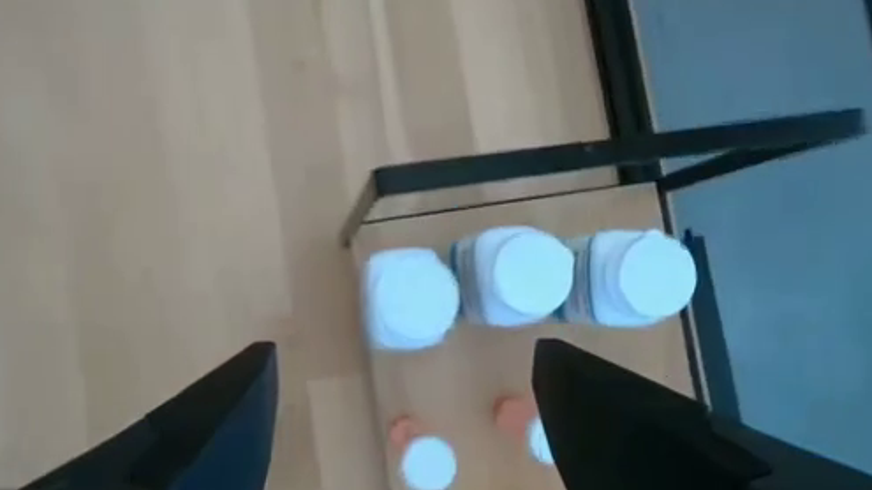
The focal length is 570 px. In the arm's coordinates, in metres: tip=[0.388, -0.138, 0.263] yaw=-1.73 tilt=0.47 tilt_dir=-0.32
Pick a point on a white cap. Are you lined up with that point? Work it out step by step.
White cap: at (428, 464)
Spot straight below the gripper: (334, 338)
Gap right in the picture ~ 0.041 m
Gap up in the picture ~ -0.058 m
Picture right, in the arm's axes = (cos(yaw), sin(yaw)) = (cos(-1.73), sin(-1.73)) = (-0.159, -0.987)
Picture up, in the arm's axes = (-sin(yaw), cos(yaw)) = (0.987, -0.159)
Move = gap right * picture right + gap up * picture up = 0.041 * (-0.159, -0.987) + (-0.058) * (0.987, -0.159) = (-0.064, -0.031) m
New position = tip + move = (0.388, -0.138) + (-0.064, -0.031) = (0.324, -0.169) m
Length of the move = sqrt((-0.064)**2 + (-0.031)**2) = 0.071 m
Lined up (within 0.02 m)? 0.071 >= 0.02, so no
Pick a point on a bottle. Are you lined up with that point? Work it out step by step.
Bottle: at (635, 268)
Spot straight below the gripper: (334, 338)
Gap right in the picture ~ 0.135 m
Gap up in the picture ~ 0.036 m
Picture right, in the arm's axes = (cos(yaw), sin(yaw)) = (cos(-1.73), sin(-1.73)) = (-0.159, -0.987)
Picture up, in the arm's axes = (-sin(yaw), cos(yaw)) = (0.987, -0.159)
Move = gap right * picture right + gap up * picture up = 0.135 * (-0.159, -0.987) + 0.036 * (0.987, -0.159) = (0.014, -0.139) m
New position = tip + move = (0.388, -0.138) + (0.014, -0.139) = (0.402, -0.277) m
Length of the move = sqrt(0.014**2 + (-0.139)**2) = 0.140 m
Lined up (within 0.02 m)? 0.140 >= 0.02, so no
